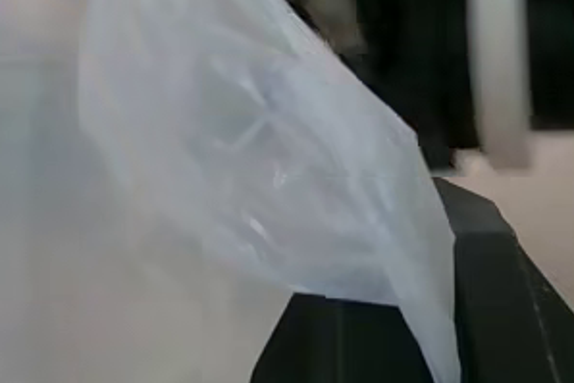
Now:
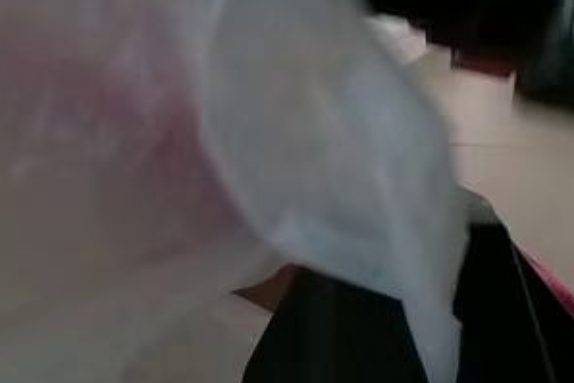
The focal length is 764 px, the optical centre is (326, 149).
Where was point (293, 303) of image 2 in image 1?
on the gripper
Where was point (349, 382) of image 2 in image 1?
on the gripper
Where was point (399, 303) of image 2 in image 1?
on the gripper
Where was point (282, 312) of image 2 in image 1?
on the gripper
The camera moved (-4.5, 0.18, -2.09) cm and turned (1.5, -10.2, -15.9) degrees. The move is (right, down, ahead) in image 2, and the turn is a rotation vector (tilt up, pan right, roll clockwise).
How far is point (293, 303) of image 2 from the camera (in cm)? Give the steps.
In image 1: it moves with the camera, so can't triangulate
Estimated depth ≈ 6.8 cm
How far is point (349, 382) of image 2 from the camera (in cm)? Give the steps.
In image 1: it moves with the camera, so can't triangulate
Estimated depth ≈ 6.1 cm
